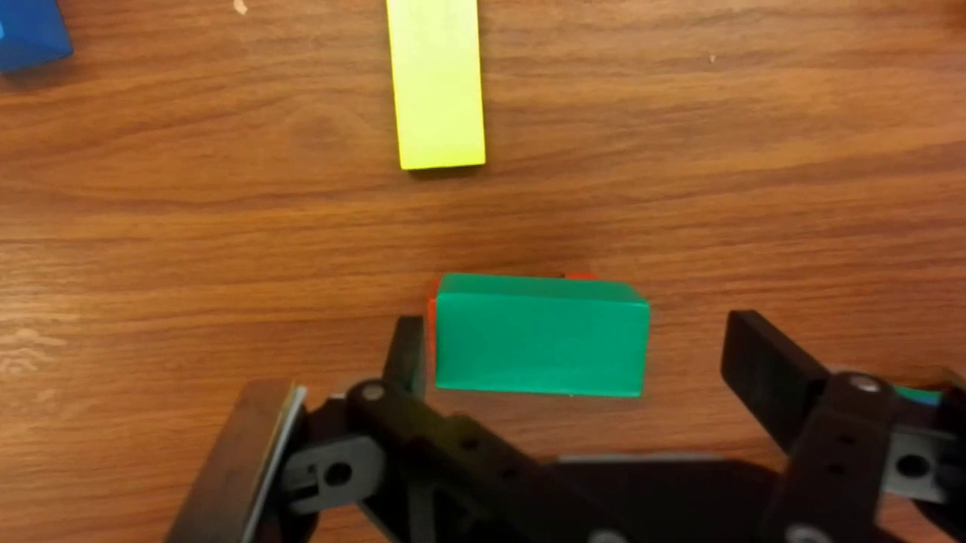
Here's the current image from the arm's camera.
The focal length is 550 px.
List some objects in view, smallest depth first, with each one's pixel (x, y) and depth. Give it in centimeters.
- green block: [495, 333]; 15.8 cm
- yellow block: [435, 59]; 17.9 cm

